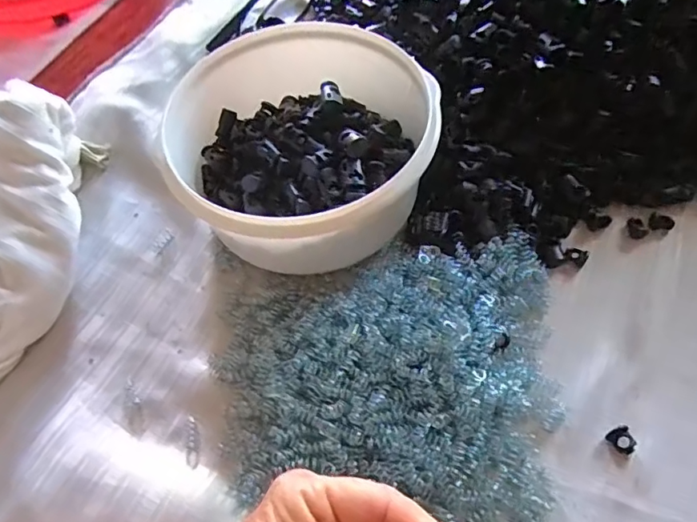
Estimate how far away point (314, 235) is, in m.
0.280
